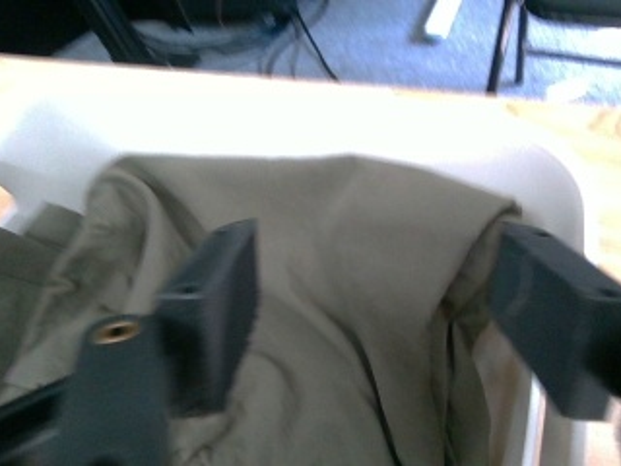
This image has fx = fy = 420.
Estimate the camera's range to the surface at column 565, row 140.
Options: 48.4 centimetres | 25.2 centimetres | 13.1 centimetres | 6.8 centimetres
25.2 centimetres
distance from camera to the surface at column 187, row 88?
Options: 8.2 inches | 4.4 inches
8.2 inches
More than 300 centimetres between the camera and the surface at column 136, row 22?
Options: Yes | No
No
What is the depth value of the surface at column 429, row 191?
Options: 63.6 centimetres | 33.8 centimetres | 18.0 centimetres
18.0 centimetres
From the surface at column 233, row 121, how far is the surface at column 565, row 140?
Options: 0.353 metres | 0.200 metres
0.200 metres
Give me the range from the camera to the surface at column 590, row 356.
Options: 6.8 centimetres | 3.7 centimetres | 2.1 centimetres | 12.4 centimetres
6.8 centimetres
